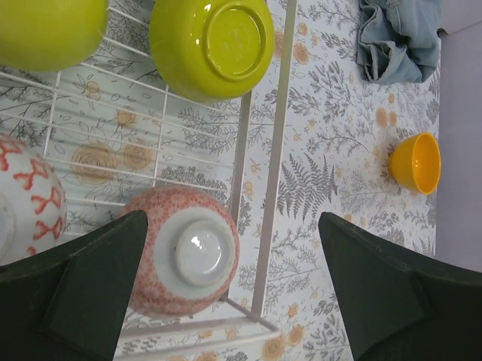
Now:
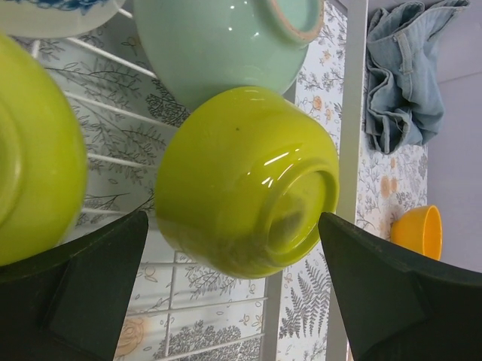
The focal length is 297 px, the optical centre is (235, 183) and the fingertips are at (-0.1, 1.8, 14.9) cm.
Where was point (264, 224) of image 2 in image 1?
[205, 37]
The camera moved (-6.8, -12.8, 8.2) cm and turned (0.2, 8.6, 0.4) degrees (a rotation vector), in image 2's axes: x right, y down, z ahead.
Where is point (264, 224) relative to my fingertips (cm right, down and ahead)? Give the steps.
Match in image 1: (205, 37)
Lens distortion: small
With the camera's turn undone = (205, 37) rotated by (-0.2, -8.6, -0.4) degrees = (158, 35)
Parallax in y = 35 − 224 = -189 px
Pixels from centre = 35 − 183 = -148 px
Depth = (focal length × move down − pixels from centre × move ahead) / parallax = (297 × (-12.8) − (-148) × 8.2) / (-189) = (-3801.6 − (-1213.6)) / (-189) = -2588 / (-189) = 13.7 cm
Right of the camera = (x − centre x) × depth / focal length = (264 − 235) × 13.7 / 297 = 1.3 cm
Down from the camera = (y − centre y) × depth / focal length = (224 − 183) × 13.7 / 297 = 1.9 cm
Offset = (right, down, depth) − fingertips = (1.3, 1.9, 13.7) − (-0.1, 1.8, 14.9) = (1.4, 0.1, -1.2) cm
Between the fingers? yes
